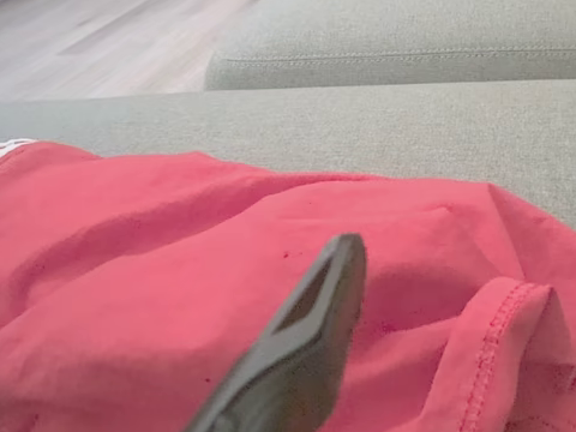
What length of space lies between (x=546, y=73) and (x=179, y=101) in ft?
1.176

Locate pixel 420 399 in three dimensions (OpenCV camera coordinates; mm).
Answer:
(37, 53, 168)

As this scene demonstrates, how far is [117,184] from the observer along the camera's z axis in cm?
32.5

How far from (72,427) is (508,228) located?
0.173m

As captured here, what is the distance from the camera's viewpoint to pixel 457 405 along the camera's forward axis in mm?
154

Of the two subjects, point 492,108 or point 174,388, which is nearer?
point 174,388

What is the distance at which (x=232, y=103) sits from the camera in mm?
505

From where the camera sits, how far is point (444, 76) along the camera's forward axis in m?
0.620

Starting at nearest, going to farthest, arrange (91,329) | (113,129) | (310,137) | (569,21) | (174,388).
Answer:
(174,388)
(91,329)
(310,137)
(113,129)
(569,21)

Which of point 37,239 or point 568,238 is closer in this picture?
point 568,238

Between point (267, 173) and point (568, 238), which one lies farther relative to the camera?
point (267, 173)

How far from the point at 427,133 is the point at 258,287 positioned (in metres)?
0.220

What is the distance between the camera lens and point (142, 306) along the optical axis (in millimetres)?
222

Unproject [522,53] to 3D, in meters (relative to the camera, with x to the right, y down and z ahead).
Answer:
(0.239, -0.173, 0.580)

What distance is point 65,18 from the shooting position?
2.355 metres

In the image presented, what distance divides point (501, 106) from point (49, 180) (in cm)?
27.1

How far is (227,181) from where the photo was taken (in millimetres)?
290

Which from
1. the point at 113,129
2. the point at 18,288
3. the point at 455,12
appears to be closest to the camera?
the point at 18,288

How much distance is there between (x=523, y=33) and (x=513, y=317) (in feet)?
1.716

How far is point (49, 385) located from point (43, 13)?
252.1 centimetres

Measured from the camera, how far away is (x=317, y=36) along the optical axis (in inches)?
27.06

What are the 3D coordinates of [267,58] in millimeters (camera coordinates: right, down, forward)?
(-22, -178, 699)

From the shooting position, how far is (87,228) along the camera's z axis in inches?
11.33
